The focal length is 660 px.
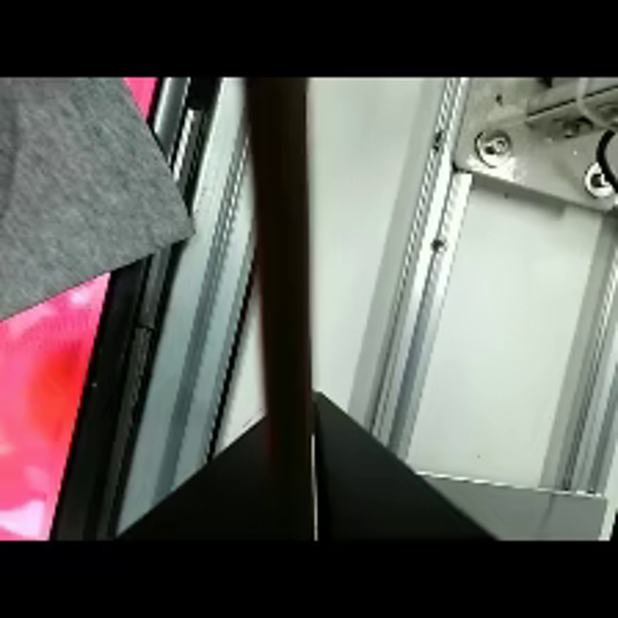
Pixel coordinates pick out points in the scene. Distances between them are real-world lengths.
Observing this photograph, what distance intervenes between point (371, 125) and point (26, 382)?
0.689 ft

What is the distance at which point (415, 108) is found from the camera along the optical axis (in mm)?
343

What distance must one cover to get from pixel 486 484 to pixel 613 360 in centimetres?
10.5

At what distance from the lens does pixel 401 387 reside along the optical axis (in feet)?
1.14

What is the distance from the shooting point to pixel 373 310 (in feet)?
1.13

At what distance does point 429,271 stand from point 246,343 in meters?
0.10

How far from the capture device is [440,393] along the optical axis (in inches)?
14.18

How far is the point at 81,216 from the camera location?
304 mm

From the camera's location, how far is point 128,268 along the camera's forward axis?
31.8 centimetres

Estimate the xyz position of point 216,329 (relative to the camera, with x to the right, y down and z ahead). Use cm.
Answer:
(-3.6, 0.5, 33.0)

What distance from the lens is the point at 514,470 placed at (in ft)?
1.24

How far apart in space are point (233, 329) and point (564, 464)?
21.2cm

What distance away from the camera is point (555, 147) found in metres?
0.34

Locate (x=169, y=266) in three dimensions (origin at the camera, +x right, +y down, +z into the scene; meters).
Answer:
(-0.058, -0.026, 0.325)

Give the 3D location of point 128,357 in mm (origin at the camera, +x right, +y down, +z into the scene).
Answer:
(-78, 18, 324)

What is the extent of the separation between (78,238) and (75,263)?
0.01 metres

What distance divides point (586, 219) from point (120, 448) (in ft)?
0.93

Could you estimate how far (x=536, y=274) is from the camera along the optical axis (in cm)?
37.0
